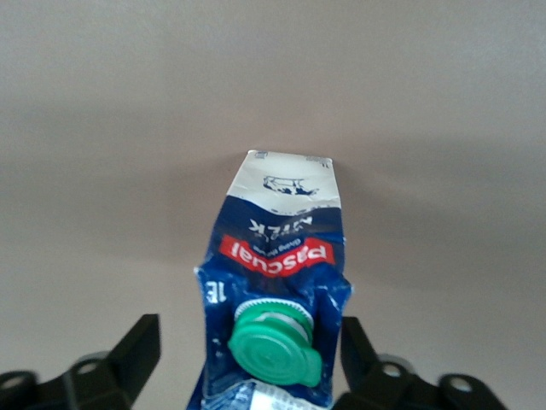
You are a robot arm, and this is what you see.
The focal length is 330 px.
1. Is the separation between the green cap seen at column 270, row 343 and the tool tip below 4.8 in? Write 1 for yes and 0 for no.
1
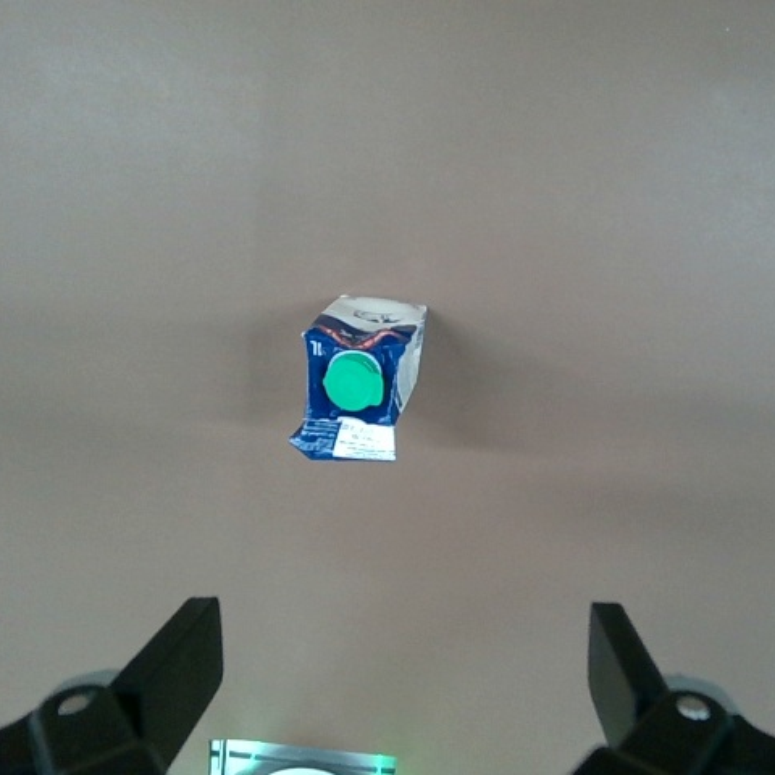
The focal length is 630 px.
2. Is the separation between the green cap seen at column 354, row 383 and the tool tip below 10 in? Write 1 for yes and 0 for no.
1
